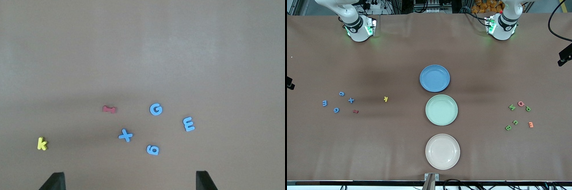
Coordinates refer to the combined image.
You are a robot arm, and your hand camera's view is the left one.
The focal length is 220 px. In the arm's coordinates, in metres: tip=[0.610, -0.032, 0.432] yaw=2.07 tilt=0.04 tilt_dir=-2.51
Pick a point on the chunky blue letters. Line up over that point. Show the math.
Chunky blue letters: pixel (156, 109)
Going straight down, the gripper lands at: (140, 103)
Gap right in the image ≈ 0.041 m
Gap up in the image ≈ -0.018 m
Image right, in the arm's axes = (cos(yaw), sin(yaw)) = (cos(2.07), sin(2.07)) = (-0.479, 0.878)
Image up, in the arm's axes = (-sin(yaw), cos(yaw)) = (-0.878, -0.479)
Move = gap right × image right + gap up × image up = 0.041 × (-0.479, 0.878) + (-0.018) × (-0.878, -0.479) = (-0.004, 0.045) m
New position = tip + move = (0.610, -0.032) + (-0.004, 0.045) = (0.606, 0.013) m
Length of the move = √((-0.004)² + 0.045²) = 0.045 m
Lined up before the move (within 0.02 m)? 0.045 ≥ 0.02, so no
